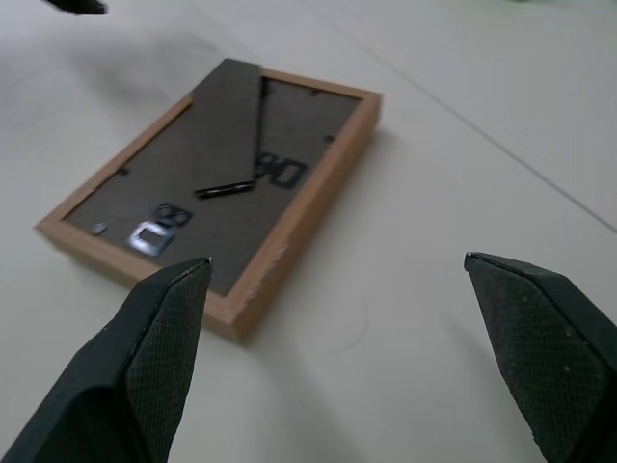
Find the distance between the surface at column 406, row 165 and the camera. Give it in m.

0.230 meters

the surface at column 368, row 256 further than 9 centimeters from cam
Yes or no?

Yes

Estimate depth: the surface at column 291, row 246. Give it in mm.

177 millimeters

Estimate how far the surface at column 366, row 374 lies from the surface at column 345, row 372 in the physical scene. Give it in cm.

0.9 centimeters

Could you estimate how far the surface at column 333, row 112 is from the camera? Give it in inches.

9.0 inches

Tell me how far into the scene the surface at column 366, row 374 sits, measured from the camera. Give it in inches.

6.0 inches

